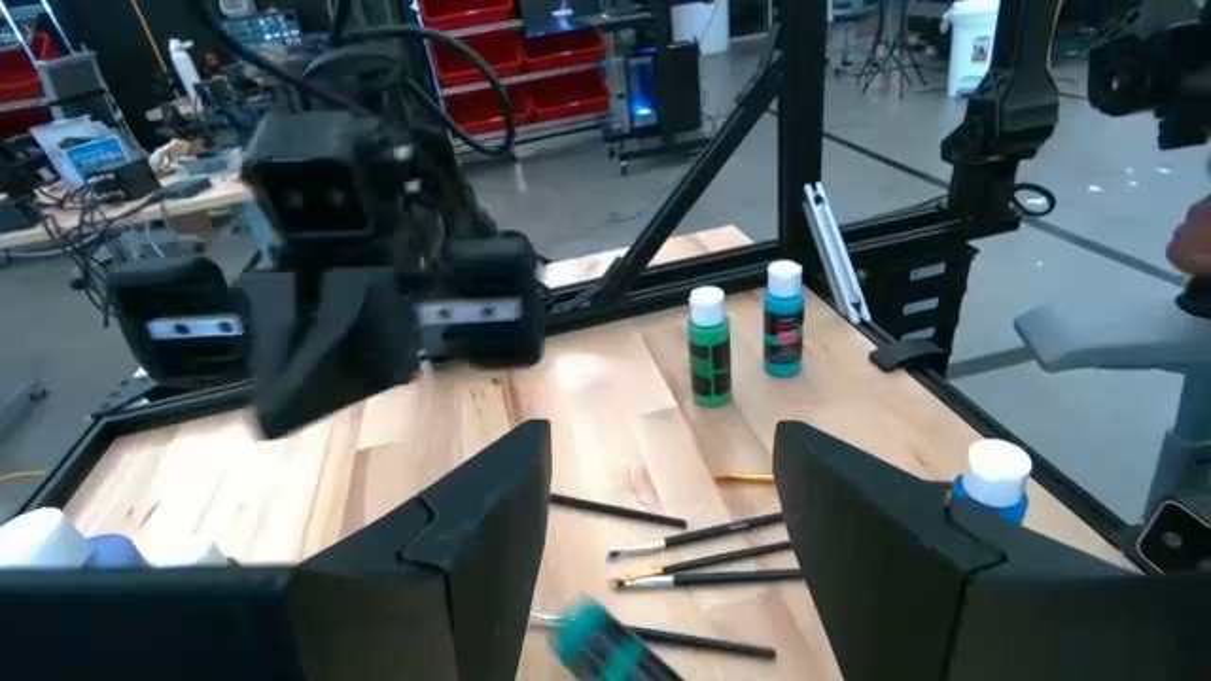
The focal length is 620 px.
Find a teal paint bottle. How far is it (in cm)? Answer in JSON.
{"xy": [784, 273], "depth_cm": 49.5}
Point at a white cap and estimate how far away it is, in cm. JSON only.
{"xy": [998, 462], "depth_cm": 29.2}
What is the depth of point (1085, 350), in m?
0.59
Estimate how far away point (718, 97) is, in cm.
427.5
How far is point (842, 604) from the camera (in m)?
0.08
